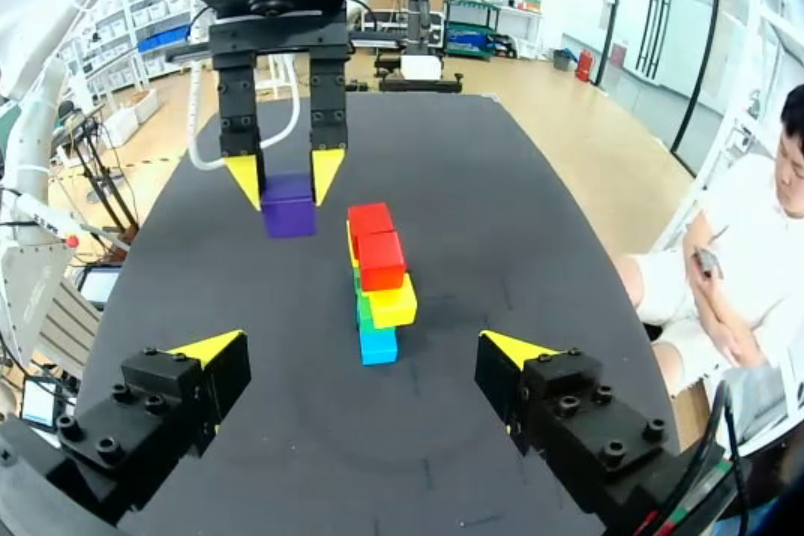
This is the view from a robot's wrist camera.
Vertical direction in the photo, the yellow cube @ (392,307) to the purple cube @ (285,198): up.
Seen from the camera, the offset of the red cube @ (383,258) from the purple cube @ (285,198) is 6 cm right, 4 cm down and 3 cm forward.
